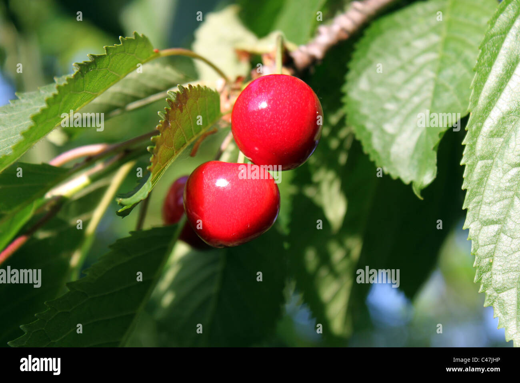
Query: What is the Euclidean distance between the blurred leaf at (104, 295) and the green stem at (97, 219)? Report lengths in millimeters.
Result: 36 millimeters.
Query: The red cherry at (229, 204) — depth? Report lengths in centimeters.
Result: 14.3 centimeters.
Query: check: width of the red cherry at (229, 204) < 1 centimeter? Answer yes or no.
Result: No.
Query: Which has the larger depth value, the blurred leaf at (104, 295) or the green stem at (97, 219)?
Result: The green stem.
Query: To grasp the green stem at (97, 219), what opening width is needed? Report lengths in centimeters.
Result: 0.3 centimeters.
